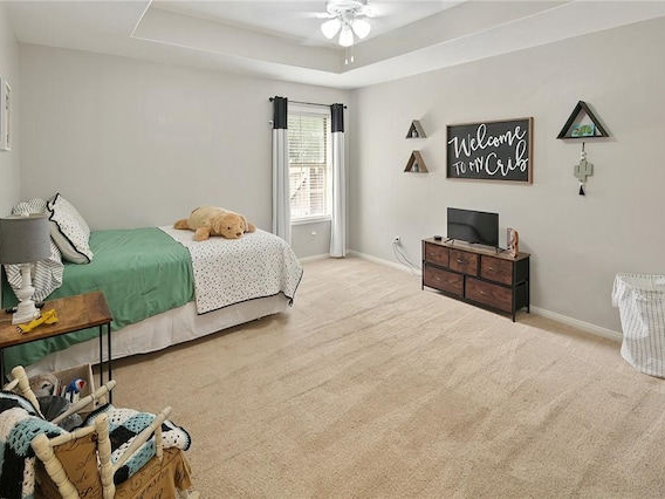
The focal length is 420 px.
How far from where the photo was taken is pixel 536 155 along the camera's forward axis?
3.82 m

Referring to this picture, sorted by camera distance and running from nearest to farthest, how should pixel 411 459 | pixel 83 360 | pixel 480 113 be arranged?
pixel 411 459 < pixel 83 360 < pixel 480 113

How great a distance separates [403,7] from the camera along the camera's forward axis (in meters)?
3.64

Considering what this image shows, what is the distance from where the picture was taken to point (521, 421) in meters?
2.32

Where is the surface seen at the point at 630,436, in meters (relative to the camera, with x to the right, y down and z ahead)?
(1.55, 0.98, 2.19)

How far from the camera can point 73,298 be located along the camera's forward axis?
2451mm

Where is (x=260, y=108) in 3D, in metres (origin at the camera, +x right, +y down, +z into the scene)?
(-0.89, -1.74, 5.18)

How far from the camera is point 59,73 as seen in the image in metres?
3.85

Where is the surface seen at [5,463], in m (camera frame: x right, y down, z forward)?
(-0.85, 0.56, 1.09)

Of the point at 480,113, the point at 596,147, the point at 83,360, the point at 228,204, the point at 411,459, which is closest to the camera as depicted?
the point at 411,459

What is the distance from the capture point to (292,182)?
5.79 m

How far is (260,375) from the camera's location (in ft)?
9.34

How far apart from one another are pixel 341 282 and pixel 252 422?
9.06 ft

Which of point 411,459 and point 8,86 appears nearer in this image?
point 411,459

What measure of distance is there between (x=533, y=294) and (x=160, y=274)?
330cm

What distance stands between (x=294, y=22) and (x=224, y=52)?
73cm

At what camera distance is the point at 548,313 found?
12.7ft

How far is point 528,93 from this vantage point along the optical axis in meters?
3.83

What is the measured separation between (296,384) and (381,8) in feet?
10.5

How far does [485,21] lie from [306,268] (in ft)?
11.4

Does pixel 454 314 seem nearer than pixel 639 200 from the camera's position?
No

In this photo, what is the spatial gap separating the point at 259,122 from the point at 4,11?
274 cm

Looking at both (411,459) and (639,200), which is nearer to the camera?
(411,459)
